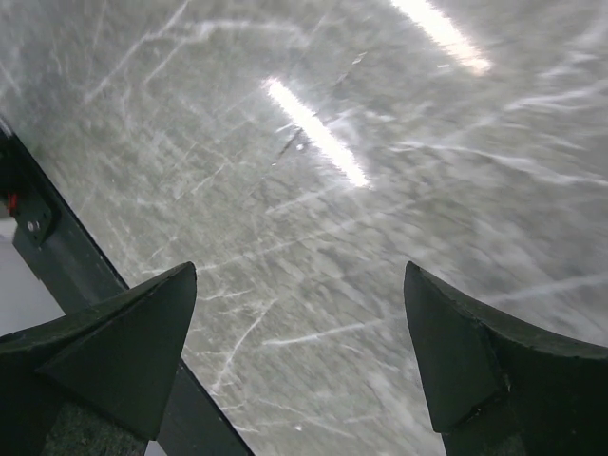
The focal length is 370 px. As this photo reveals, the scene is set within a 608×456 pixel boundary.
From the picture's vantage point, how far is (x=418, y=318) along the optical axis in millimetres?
129

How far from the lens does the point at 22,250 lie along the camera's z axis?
0.48 meters

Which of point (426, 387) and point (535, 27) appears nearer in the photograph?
point (426, 387)

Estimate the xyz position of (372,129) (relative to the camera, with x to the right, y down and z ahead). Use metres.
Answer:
(0.040, -0.064, 0.246)

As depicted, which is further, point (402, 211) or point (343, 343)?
point (343, 343)

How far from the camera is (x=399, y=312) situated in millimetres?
265

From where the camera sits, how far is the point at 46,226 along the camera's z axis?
429 millimetres

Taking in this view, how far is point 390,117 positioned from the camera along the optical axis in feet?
0.78

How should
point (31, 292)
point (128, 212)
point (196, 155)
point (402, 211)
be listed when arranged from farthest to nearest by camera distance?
point (31, 292) > point (128, 212) > point (196, 155) > point (402, 211)

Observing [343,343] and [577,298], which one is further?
[343,343]

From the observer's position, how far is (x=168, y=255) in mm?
361

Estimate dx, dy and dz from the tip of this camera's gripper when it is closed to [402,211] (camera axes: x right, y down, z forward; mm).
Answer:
(66, -28, 100)

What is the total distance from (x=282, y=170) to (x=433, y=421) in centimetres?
20.6

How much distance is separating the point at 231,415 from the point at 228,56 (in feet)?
1.08

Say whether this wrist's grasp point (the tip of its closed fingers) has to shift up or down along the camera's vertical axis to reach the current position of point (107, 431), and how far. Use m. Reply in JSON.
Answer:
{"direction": "down", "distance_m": 0.030}

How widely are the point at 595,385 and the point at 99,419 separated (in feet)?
0.31

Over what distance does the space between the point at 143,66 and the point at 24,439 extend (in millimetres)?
327

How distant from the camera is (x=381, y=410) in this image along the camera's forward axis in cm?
29.0

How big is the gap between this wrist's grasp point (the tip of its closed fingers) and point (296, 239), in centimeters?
14.2

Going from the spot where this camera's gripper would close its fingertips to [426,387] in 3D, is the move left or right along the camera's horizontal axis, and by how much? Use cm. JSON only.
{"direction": "right", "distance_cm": 4.3}

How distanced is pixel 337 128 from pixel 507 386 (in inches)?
8.32

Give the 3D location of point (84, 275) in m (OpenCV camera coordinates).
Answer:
(-0.264, 0.058, 0.429)

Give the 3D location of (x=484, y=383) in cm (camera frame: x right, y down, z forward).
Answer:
(3.7, 3.4, 8.0)

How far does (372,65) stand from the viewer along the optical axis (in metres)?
0.24

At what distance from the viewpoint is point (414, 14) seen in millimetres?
220

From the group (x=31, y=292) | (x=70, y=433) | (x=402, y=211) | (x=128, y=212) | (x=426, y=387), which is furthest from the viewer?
(x=31, y=292)

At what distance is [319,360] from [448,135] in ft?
0.65
